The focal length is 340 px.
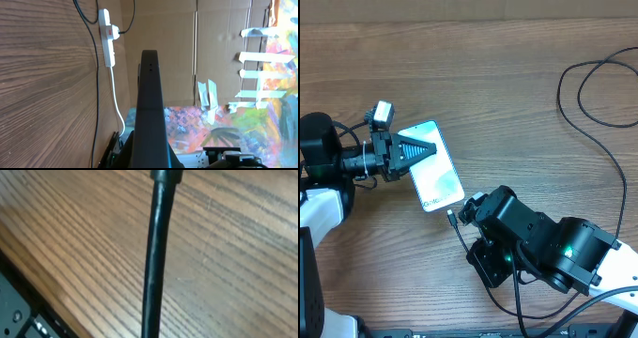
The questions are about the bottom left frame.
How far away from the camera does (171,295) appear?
26.0cm

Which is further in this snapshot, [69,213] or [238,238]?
[69,213]

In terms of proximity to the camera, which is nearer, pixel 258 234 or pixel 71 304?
pixel 258 234

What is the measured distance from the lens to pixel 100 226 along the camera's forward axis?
0.285 metres

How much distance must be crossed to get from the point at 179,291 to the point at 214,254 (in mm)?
39

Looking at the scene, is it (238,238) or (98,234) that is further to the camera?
(98,234)

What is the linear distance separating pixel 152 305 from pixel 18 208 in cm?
27.0

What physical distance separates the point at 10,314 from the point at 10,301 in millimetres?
11

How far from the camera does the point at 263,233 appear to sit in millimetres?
234

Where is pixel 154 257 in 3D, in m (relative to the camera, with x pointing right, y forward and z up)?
(0.001, 0.085, -0.001)

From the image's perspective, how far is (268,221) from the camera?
0.763 ft

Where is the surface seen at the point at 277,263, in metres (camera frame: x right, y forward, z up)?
(0.087, 0.230, -0.007)

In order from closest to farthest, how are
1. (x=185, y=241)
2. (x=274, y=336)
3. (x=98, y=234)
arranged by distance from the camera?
1. (x=274, y=336)
2. (x=185, y=241)
3. (x=98, y=234)

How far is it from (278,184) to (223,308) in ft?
0.305

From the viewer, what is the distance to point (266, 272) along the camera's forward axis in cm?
23.3

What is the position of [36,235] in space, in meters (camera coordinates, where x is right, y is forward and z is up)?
(-0.102, 0.312, 0.016)

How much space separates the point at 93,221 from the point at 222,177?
0.363 feet

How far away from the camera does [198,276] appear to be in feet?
0.827

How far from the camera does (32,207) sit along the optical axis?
314 mm

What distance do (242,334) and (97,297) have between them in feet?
0.395

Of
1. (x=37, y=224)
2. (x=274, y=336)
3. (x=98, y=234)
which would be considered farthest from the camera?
(x=37, y=224)

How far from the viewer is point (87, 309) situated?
0.291 metres

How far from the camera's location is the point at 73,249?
29.6 centimetres
